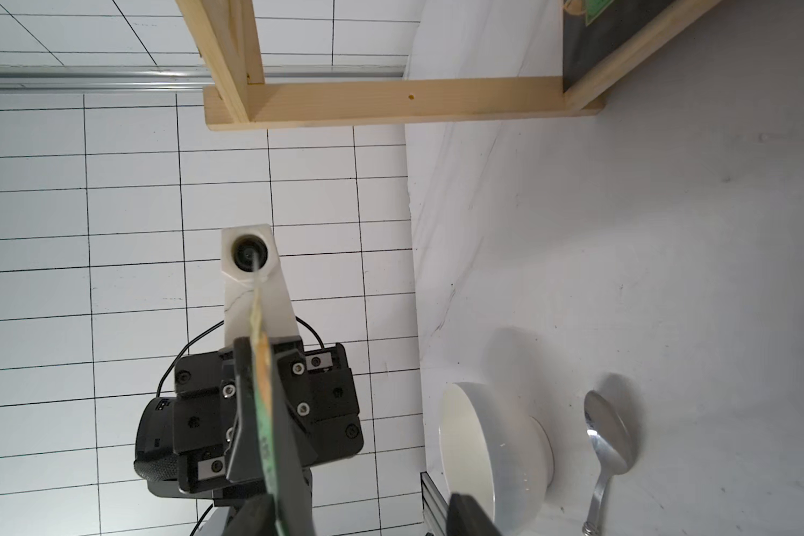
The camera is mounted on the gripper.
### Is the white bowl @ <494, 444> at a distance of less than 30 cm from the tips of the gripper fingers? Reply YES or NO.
YES

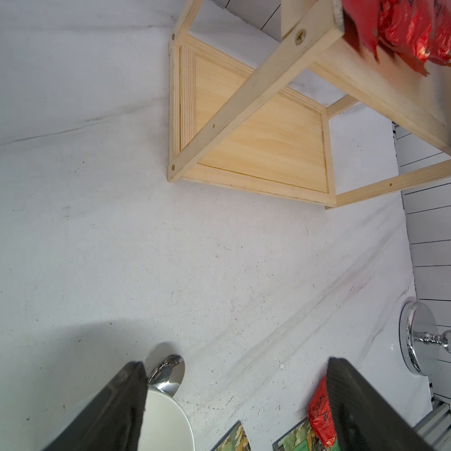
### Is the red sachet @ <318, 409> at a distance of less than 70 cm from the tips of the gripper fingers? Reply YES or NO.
YES

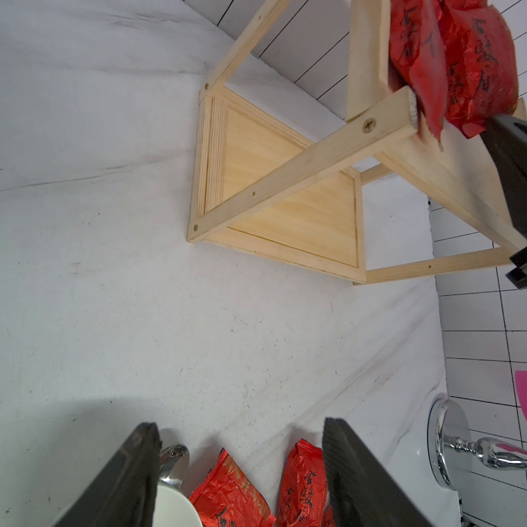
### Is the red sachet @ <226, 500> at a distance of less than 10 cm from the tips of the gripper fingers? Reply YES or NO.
NO

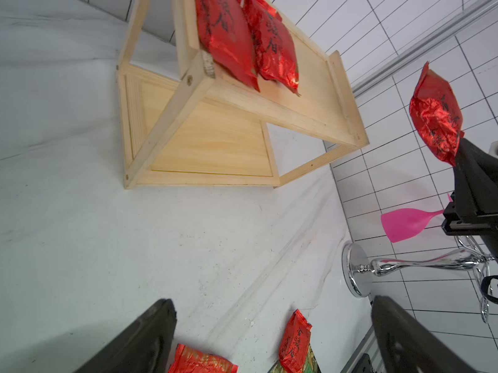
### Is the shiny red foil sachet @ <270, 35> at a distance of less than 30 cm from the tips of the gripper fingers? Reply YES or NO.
YES

